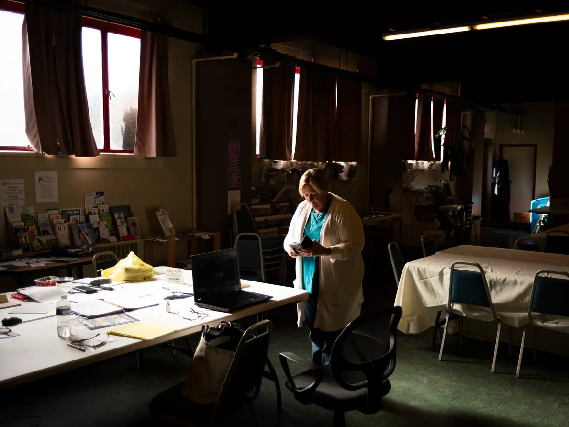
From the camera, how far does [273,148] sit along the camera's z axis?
7.75 m

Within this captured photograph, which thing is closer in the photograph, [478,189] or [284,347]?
[284,347]

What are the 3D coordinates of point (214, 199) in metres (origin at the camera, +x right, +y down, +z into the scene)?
(-0.87, -0.17, 6.69)

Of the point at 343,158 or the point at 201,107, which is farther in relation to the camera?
the point at 343,158

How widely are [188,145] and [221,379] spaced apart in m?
4.67

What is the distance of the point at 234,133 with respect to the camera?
22.4 ft

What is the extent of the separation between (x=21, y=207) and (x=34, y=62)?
134 cm

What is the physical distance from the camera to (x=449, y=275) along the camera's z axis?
15.0ft

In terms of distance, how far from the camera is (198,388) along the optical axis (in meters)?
2.51

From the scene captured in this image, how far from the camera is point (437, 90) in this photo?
42.2ft

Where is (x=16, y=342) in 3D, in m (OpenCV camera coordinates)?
(-1.28, 0.61, 2.56)

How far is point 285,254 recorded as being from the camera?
22.6ft

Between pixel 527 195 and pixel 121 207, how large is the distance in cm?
1210

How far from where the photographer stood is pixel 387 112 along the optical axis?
10084mm

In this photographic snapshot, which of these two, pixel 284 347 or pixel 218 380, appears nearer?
pixel 218 380

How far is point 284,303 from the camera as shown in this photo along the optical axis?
345 centimetres

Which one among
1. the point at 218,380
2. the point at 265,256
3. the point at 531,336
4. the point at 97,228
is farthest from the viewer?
the point at 265,256

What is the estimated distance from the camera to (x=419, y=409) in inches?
144

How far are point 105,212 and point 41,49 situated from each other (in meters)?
1.74

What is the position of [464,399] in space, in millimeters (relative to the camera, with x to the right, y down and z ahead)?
(1267, 1313, 3814)

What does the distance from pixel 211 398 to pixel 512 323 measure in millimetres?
2765

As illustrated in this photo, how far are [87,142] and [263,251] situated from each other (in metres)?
2.38

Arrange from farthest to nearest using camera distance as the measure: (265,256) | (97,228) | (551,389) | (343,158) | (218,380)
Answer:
(343,158) → (265,256) → (97,228) → (551,389) → (218,380)
